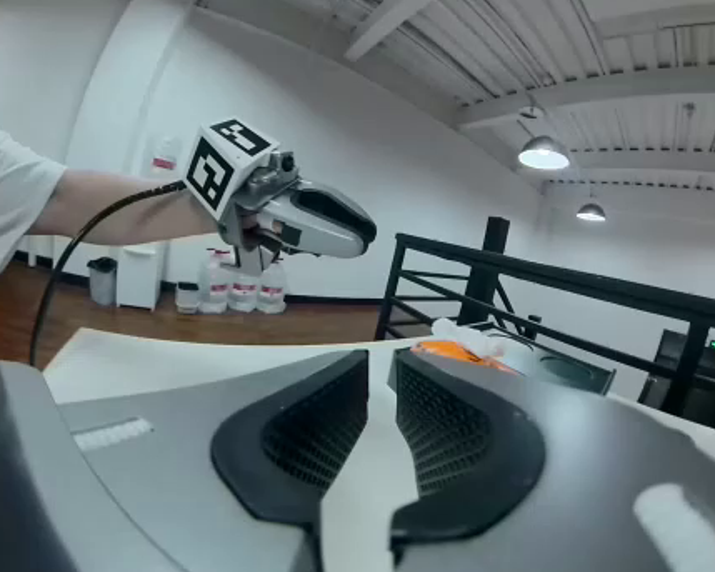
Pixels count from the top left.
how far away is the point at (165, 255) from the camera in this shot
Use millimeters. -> 2076
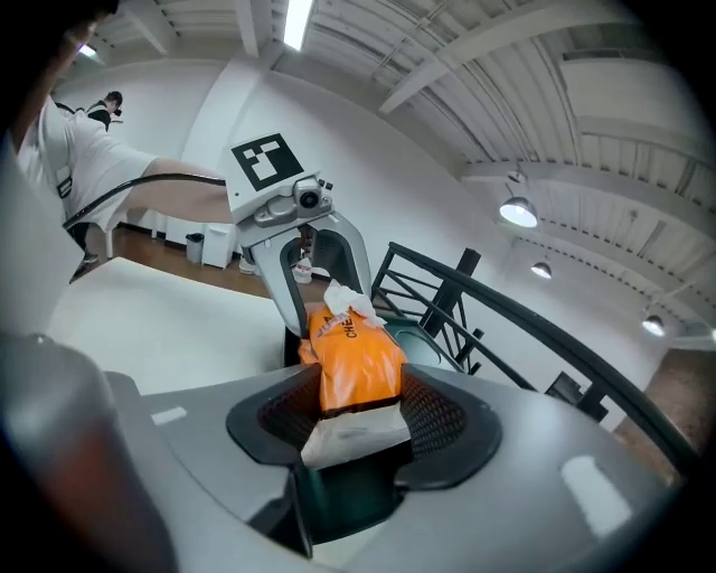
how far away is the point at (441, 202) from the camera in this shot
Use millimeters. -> 2766
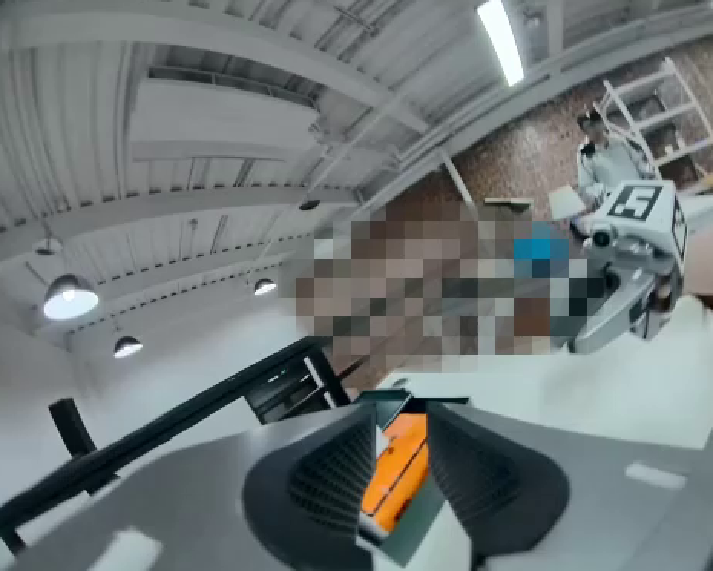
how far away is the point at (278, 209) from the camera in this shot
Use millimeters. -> 3991
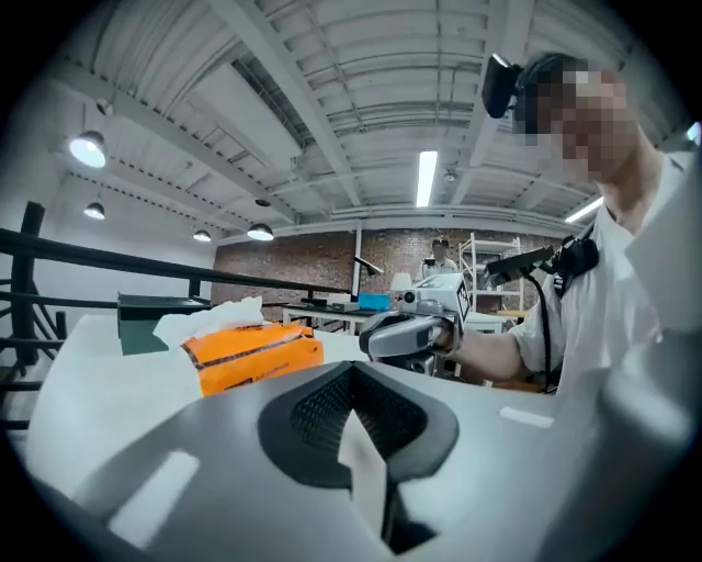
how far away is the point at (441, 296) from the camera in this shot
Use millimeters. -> 204
